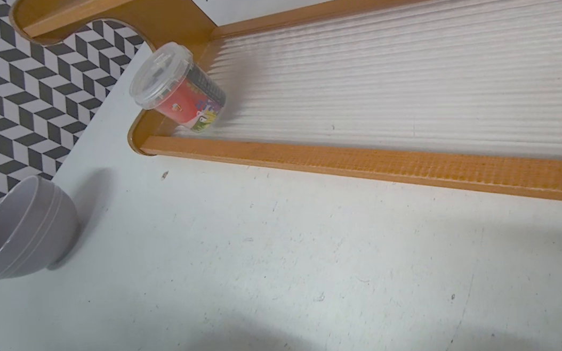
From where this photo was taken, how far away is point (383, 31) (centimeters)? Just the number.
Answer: 31.6
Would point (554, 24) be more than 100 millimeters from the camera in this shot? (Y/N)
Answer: Y
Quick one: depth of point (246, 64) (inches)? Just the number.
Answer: 17.3
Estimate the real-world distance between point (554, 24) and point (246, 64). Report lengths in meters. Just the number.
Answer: 0.323
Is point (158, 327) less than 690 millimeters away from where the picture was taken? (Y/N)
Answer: Y
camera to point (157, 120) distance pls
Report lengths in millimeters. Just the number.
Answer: 502
